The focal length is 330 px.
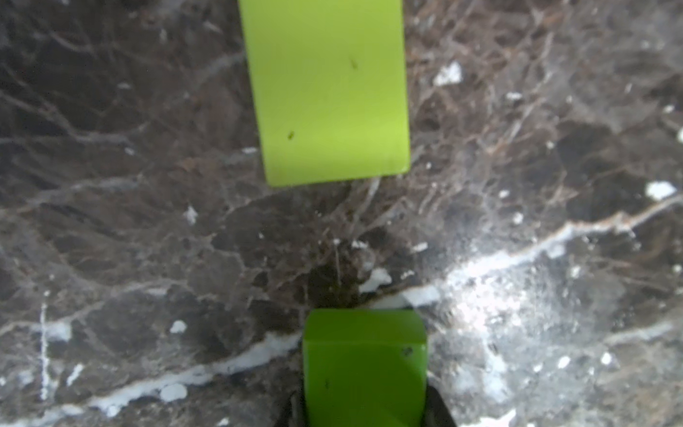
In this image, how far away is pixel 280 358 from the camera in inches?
3.71

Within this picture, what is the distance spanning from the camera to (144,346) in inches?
3.77

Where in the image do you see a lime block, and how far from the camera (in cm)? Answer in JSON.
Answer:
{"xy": [326, 56], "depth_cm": 6.2}

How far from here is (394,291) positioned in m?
0.088

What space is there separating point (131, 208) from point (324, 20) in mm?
65

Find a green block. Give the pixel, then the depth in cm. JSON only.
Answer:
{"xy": [364, 404], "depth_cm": 7.8}

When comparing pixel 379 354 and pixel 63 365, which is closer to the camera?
pixel 379 354

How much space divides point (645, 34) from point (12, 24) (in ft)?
0.471

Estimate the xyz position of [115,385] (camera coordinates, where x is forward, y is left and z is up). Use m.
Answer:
(0.099, 0.067, -0.048)

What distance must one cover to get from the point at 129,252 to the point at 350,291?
0.195 feet

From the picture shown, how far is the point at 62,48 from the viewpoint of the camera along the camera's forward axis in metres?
0.079

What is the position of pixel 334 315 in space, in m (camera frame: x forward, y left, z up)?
(0.085, 0.002, -0.025)

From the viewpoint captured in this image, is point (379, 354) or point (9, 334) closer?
point (379, 354)

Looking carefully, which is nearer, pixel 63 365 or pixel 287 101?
pixel 287 101

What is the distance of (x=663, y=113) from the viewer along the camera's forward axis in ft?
0.243

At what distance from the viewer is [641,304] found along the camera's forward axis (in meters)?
0.085

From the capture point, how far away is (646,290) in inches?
3.31

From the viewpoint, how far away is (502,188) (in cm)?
8.0

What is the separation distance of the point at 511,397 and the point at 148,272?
108 mm
